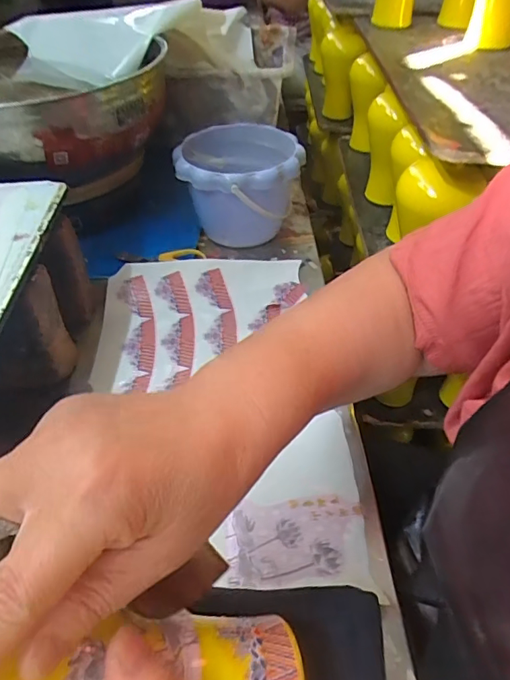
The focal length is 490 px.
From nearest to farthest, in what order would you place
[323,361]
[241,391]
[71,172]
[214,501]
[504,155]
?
[214,501] < [241,391] < [323,361] < [504,155] < [71,172]

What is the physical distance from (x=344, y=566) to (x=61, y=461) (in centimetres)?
25.4

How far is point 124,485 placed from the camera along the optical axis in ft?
0.552

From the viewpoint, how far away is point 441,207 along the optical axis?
1.912 feet

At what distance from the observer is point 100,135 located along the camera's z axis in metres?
0.531

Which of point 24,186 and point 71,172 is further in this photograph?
point 71,172

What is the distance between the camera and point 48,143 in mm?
506

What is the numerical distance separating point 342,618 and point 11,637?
0.639 feet

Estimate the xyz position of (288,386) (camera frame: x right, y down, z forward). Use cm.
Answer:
(1.6, 2.3, 24.2)

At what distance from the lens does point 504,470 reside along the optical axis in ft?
0.739

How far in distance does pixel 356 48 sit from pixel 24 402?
3.683ft

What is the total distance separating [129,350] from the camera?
514mm

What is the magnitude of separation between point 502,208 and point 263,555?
278mm

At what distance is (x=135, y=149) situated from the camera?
591 mm

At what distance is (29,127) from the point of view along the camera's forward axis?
1.601ft

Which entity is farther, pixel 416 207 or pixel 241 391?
pixel 416 207

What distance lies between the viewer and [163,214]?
64.8cm

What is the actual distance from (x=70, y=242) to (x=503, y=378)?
1.325 ft

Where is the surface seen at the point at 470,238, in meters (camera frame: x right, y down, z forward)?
(0.123, -0.058, 0.279)

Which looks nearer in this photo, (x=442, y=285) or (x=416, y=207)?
(x=442, y=285)

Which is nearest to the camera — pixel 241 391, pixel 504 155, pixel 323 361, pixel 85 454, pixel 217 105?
pixel 85 454

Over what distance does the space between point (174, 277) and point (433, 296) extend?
0.345 meters

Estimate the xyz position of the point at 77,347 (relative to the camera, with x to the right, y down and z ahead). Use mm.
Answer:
(-186, 8, 513)
